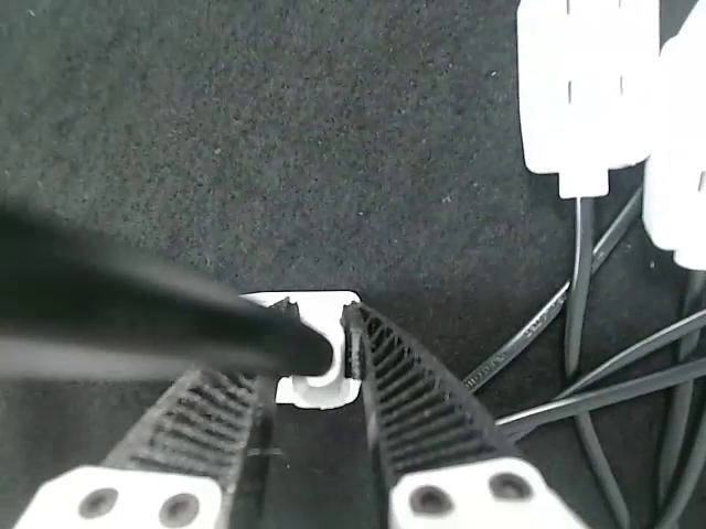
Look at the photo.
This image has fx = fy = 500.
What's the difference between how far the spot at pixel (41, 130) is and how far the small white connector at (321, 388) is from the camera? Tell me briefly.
By about 1.1 inches.
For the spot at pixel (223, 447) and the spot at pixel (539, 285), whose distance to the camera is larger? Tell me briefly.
Looks like the spot at pixel (539, 285).
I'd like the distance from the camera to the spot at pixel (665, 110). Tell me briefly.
Close to 4.2 inches.
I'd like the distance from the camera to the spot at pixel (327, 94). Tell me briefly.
Estimated at 5.3 inches.
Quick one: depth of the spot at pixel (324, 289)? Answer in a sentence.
The camera is 5.6 inches from the spot at pixel (324, 289).
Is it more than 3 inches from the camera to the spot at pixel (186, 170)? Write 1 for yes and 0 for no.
1
